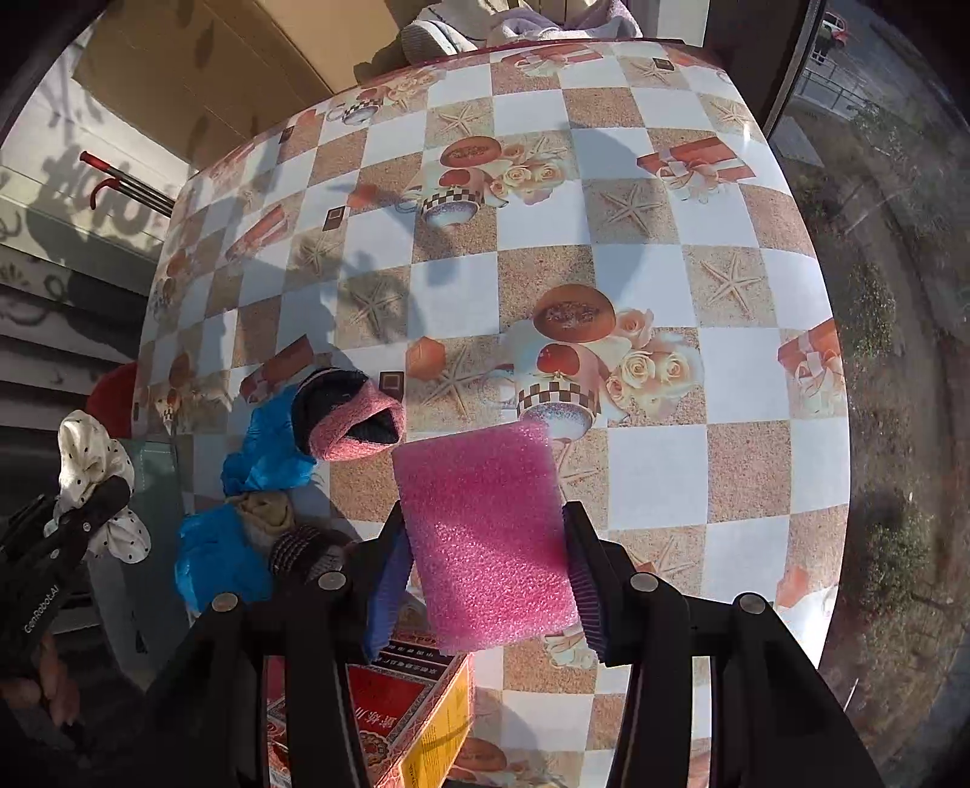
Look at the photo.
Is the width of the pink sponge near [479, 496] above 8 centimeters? No
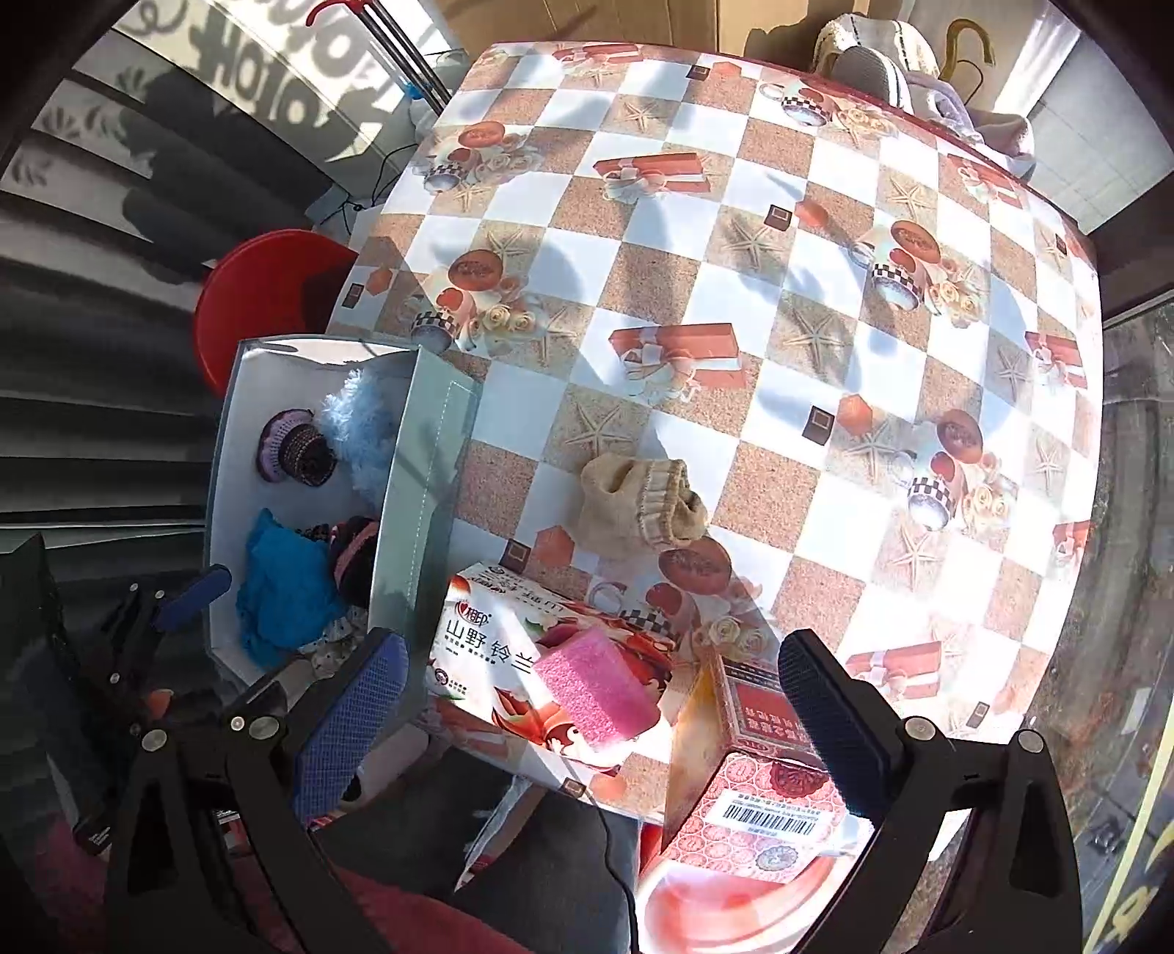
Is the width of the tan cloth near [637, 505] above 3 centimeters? Yes
